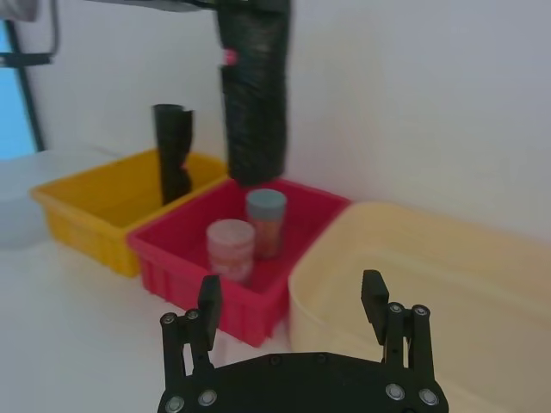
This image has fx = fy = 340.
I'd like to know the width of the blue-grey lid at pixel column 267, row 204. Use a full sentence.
The physical width of the blue-grey lid at pixel column 267, row 204 comes out to 4.8 cm.
